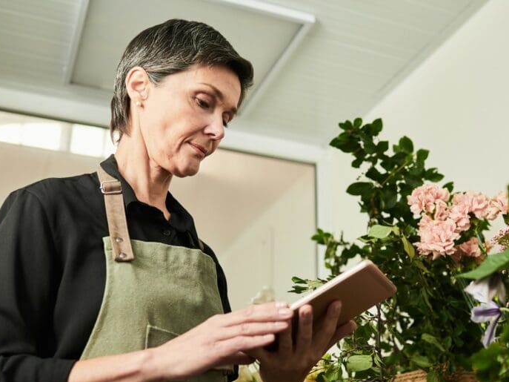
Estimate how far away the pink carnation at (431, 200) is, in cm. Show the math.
Endpoints: (407, 198), (450, 198)
Physical span ≈ 10.1 cm
Span in pixels = 450 - 407 = 43 px
Focal length ≈ 670 px
Distance from the camera = focal length · physical span / span in pixels = 670 · 10.1 / 43 = 157.4 cm
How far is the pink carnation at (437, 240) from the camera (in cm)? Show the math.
Endpoints: (418, 235), (460, 235)
Physical span ≈ 9.4 cm
Span in pixels = 460 - 418 = 42 px
Distance from the camera = focal length · physical span / span in pixels = 670 · 9.4 / 42 = 150.0 cm
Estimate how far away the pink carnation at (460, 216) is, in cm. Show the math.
Endpoints: (459, 205), (459, 231)
Physical span ≈ 6.1 cm
Span in pixels = 231 - 205 = 26 px
Distance from the camera = focal length · physical span / span in pixels = 670 · 6.1 / 26 = 157.2 cm
